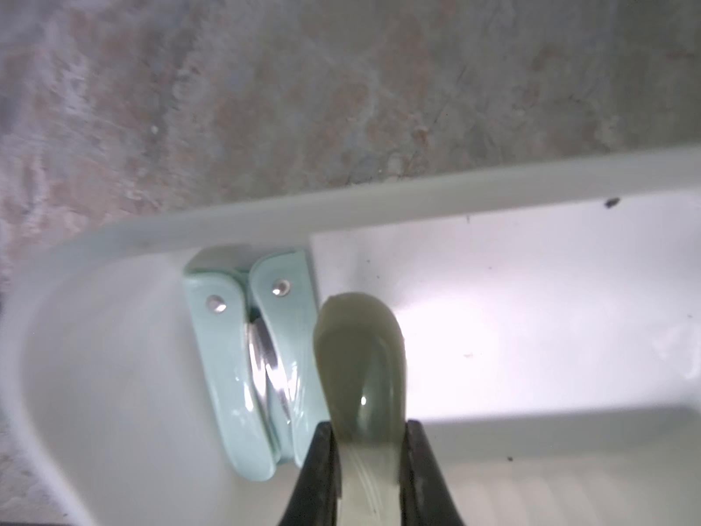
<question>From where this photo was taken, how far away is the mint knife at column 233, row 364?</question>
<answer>11.9 centimetres, roughly.</answer>
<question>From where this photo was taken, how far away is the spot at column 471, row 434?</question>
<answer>14.5 centimetres, roughly.</answer>
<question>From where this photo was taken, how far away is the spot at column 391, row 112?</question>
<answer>10.2 centimetres, roughly.</answer>
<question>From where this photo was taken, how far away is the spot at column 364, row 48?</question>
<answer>9.6 centimetres, roughly.</answer>
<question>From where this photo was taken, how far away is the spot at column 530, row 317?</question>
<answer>12.0 centimetres, roughly.</answer>
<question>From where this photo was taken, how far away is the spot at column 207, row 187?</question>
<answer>11.6 centimetres, roughly.</answer>
